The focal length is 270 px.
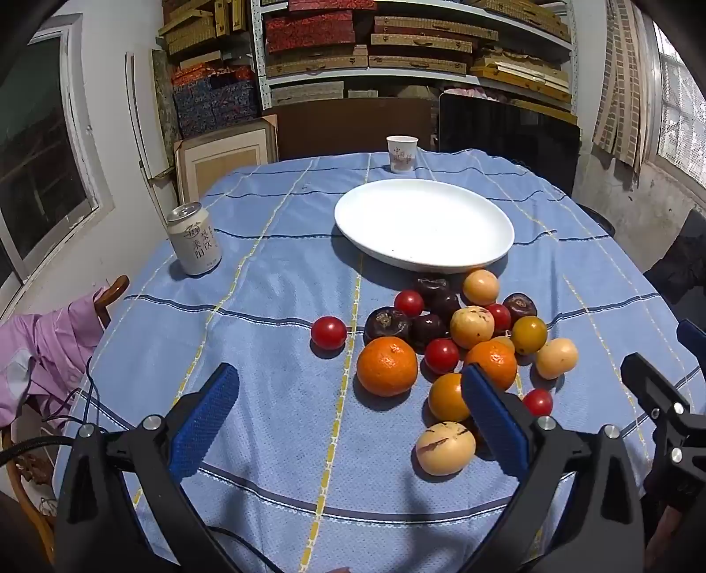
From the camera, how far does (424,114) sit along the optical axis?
1175mm

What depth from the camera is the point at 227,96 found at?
1.15 m

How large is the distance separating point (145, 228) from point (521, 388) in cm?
163.9

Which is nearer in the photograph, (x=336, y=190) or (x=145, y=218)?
(x=336, y=190)

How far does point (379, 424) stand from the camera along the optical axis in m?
0.19

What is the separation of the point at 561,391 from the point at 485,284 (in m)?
0.14

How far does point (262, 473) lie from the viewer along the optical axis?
15.6 cm

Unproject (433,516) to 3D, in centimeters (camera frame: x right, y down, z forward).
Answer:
(5.6, 14.9, 12.6)

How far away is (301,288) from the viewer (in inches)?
12.03

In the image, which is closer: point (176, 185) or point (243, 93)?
point (243, 93)

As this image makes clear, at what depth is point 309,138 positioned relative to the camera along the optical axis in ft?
4.16

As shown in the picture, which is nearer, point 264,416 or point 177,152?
point 264,416

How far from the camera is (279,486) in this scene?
5.89 inches

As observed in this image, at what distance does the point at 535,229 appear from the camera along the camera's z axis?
37.1cm

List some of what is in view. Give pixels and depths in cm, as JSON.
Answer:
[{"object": "pale metal can", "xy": [194, 240], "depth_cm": 30.7}, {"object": "paper cup", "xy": [402, 152], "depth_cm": 54.3}]

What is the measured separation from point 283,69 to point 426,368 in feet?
4.97

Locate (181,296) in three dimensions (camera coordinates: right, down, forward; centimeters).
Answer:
(-21.8, 0.8, 30.5)

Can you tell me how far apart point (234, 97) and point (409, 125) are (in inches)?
39.58
